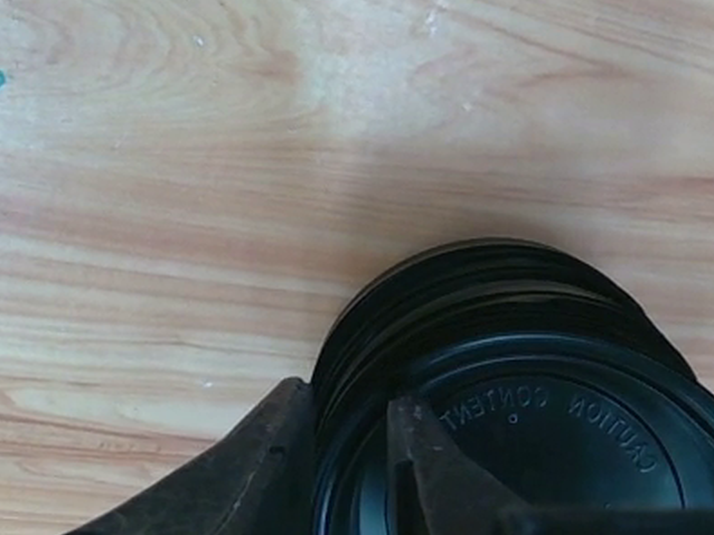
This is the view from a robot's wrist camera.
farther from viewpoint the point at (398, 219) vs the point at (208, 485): The point at (398, 219)
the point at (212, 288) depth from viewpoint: 199 millimetres
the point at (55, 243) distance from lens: 189 millimetres
